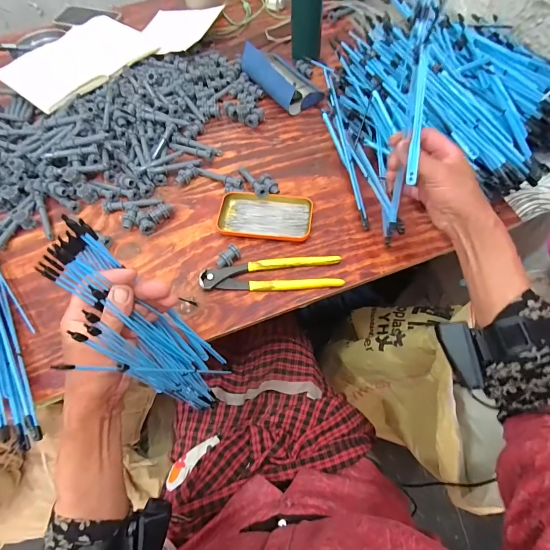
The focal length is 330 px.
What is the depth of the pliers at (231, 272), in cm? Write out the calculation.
Edges: (200, 274), (337, 264)
True size across the line of sight ≈ 19.8 cm
Size in the image = √((337 - 200)² + (274 - 264)²) = 137 px
Depth = focal length × true size / size in the image = 330 × 19.8 / 137 = 47.7 cm
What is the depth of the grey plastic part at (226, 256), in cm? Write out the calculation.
Edges: (217, 267), (238, 248)
True size across the line of sight ≈ 4.1 cm
Size in the image = √((238 - 217)² + (267 - 248)²) = 28 px
Depth = focal length × true size / size in the image = 330 × 4.1 / 28 = 48.3 cm
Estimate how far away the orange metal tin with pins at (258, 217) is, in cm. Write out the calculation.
Edges: (219, 212), (311, 220)
True size across the line of sight ≈ 14.6 cm
Size in the image = √((311 - 219)² + (220 - 212)²) = 92 px
Depth = focal length × true size / size in the image = 330 × 14.6 / 92 = 52.4 cm
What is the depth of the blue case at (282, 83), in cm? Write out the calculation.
Edges: (245, 44), (316, 105)
True size across the line of sight ≈ 18.3 cm
Size in the image = √((316 - 245)² + (105 - 44)²) = 94 px
Depth = focal length × true size / size in the image = 330 × 18.3 / 94 = 64.2 cm
